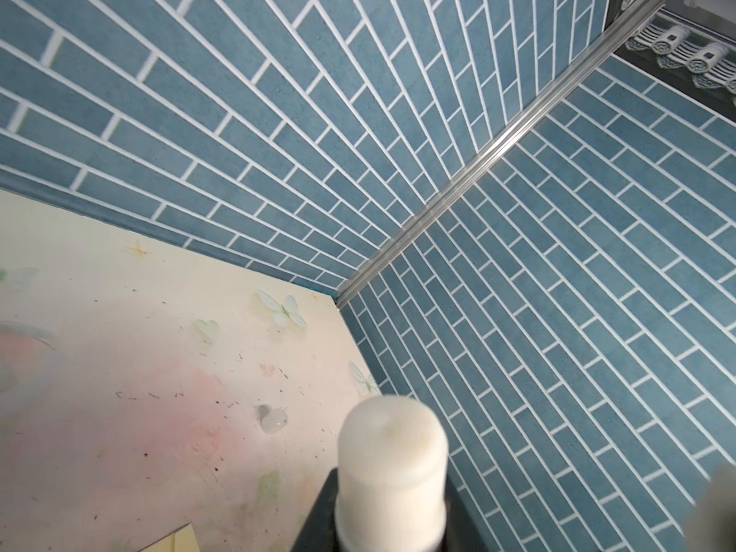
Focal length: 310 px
The 3D distance between point (376,266) and the cap at (393,445) comes to 781 millimetres.
The camera is separated from the cap at (393,445) by 59 millimetres.
Between point (396,209) and point (56,300), the one more in the foreground is point (56,300).
Between point (376,266) and point (353,132), the more distant from the lens is point (376,266).
Point (353,132) and point (555,186) are 449 millimetres apart.
The z-distance from the camera to point (555,186) is 663 millimetres.
